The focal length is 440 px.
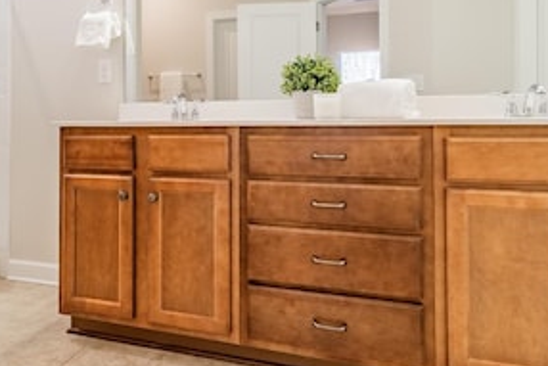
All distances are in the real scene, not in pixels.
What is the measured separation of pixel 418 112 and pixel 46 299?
1.96 meters

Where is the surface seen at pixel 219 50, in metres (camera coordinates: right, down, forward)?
(-0.27, -0.63, 1.99)

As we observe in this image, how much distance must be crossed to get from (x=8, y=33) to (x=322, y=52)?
5.90 feet

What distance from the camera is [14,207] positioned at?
7.75 ft

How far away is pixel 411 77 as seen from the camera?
1856 millimetres

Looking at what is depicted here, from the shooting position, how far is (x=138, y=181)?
1.64 metres

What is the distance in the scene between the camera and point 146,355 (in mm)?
1711

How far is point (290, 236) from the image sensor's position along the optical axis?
156 centimetres

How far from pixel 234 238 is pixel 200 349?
487 mm

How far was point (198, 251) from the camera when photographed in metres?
1.61

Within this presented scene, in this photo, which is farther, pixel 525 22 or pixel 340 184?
pixel 525 22

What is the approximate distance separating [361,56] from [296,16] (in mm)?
332

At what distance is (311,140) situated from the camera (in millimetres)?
1507

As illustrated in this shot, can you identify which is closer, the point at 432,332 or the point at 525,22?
the point at 432,332

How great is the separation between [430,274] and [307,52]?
0.99 metres

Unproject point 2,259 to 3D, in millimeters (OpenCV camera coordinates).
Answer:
(-1607, 448, 2410)

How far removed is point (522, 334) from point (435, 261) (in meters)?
0.27

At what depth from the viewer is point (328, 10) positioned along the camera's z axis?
6.20ft

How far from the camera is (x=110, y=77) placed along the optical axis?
216 cm

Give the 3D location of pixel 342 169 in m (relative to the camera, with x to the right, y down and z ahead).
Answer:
(0.20, -0.06, 1.50)
